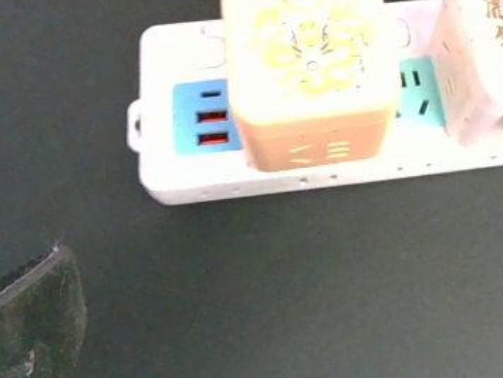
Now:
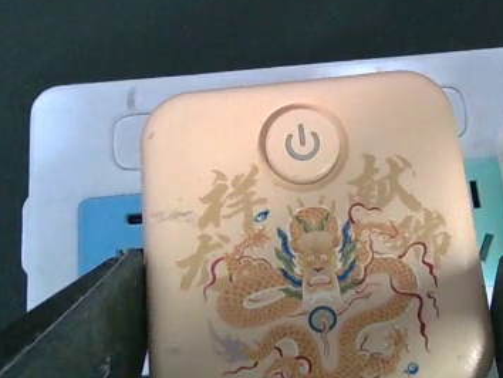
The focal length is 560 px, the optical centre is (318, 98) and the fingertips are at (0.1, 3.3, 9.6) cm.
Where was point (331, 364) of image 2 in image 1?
[318, 84]
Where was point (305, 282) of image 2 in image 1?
[304, 51]
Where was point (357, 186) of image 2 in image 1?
[329, 11]
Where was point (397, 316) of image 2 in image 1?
[350, 64]
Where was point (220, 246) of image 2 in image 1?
[263, 36]
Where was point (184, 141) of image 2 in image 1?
out of view
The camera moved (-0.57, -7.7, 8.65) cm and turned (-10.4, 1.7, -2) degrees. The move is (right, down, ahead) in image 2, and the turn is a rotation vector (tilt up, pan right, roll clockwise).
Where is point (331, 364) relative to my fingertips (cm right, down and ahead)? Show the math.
Same point in image 1: (318, 84)
Lens distortion: small
Without the rotation = (318, 84) rotated by (10.4, -1.7, 2) degrees = (303, -20)
Parallax in y = -20 − 364 = -384 px
Pixels from centre = -20 − 98 = -118 px
Depth = (focal length × move down − pixels from centre × move ahead) ÷ parallax = (560 × (-7.7) − (-118) × 8.65) ÷ (-384) = (-4312 − (-1020.7)) ÷ (-384) = -3291.3 ÷ (-384) = 8.6 cm
Right of the camera = (x − centre x) × depth ÷ focal length = (331 − 318) × 8.6 ÷ 560 = 0.2 cm
Down from the camera = (y − centre y) × depth ÷ focal length = (364 − 98) × 8.6 ÷ 560 = 4.1 cm
Offset = (right, down, depth) − fingertips = (0.2, 4.1, 8.6) − (0.1, 3.3, 9.6) = (0.1, 0.8, -1.0) cm
If I closed now, would that point be between the fingertips? yes
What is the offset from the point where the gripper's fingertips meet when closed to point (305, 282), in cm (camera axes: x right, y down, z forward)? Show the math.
Same point in image 1: (304, 51)
Lens distortion: small
Without the rotation = (304, 51) rotated by (10.4, -1.7, 2) degrees = (290, -55)
Parallax in y = -55 − 282 = -337 px
Pixels from centre = -55 − 98 = -153 px
Depth = (focal length × move down − pixels from centre × move ahead) ÷ parallax = (560 × (-7.7) − (-153) × 8.65) ÷ (-337) = (-4312 − (-1323.45)) ÷ (-337) = -2988.55 ÷ (-337) = 8.9 cm
Right of the camera = (x − centre x) × depth ÷ focal length = (305 − 318) × 8.9 ÷ 560 = -0.2 cm
Down from the camera = (y − centre y) × depth ÷ focal length = (282 − 98) × 8.9 ÷ 560 = 2.9 cm
Offset = (right, down, depth) − fingertips = (-0.2, 2.9, 8.9) − (0.1, 3.3, 9.6) = (-0.3, -0.4, -0.7) cm
If I closed now, would that point be between the fingertips? yes
